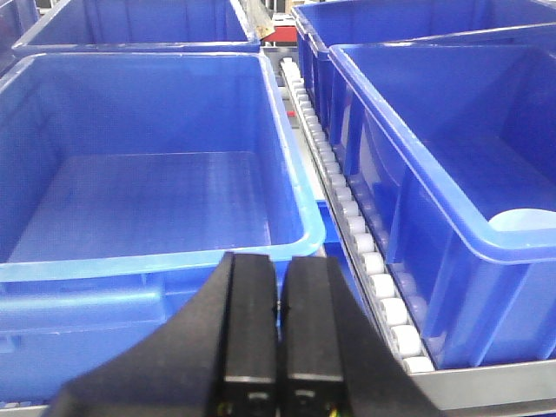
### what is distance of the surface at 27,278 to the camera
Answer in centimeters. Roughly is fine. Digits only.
25

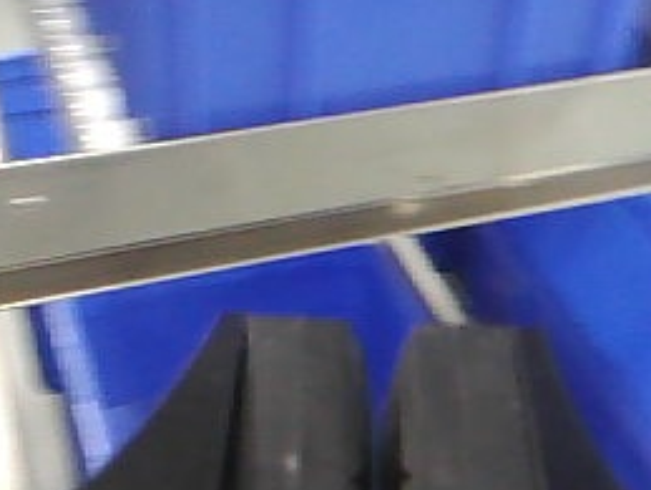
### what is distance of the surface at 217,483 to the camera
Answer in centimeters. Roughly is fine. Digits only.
9

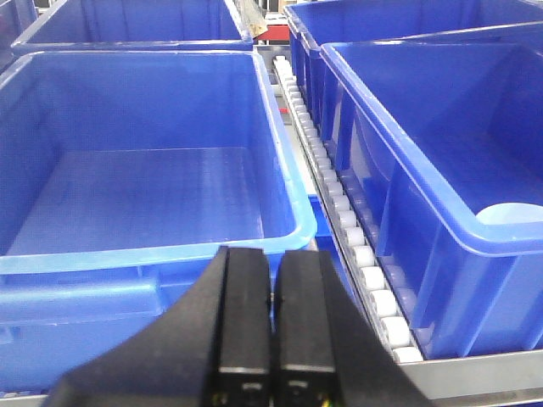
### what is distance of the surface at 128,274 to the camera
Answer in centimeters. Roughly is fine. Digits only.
26

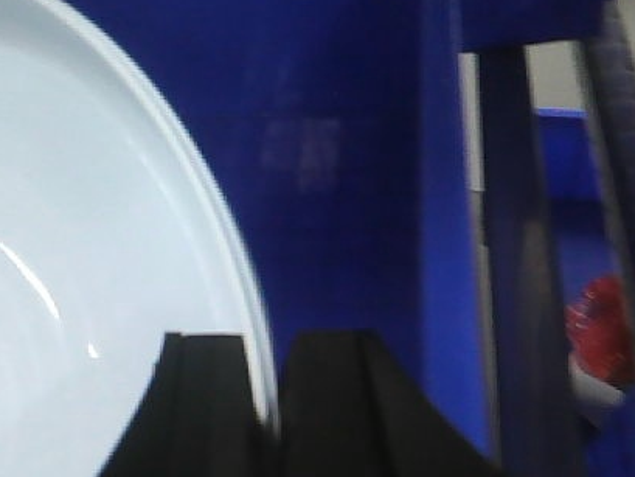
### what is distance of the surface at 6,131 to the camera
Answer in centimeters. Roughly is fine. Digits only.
16

